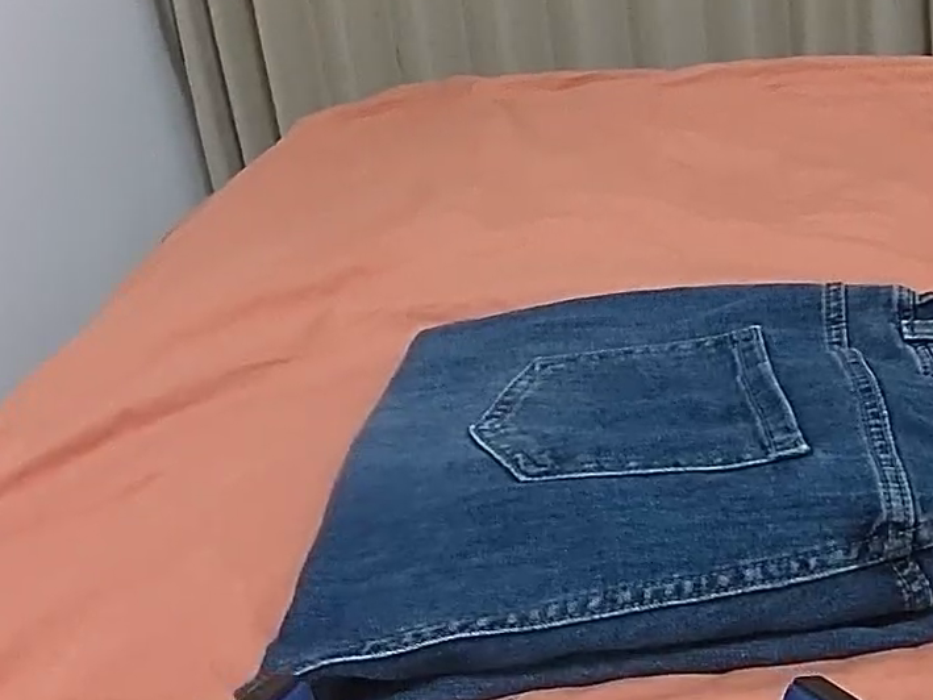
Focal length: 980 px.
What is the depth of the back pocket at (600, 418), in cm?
42.1
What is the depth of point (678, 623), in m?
0.324
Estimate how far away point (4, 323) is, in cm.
116.4
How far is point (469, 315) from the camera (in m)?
0.598
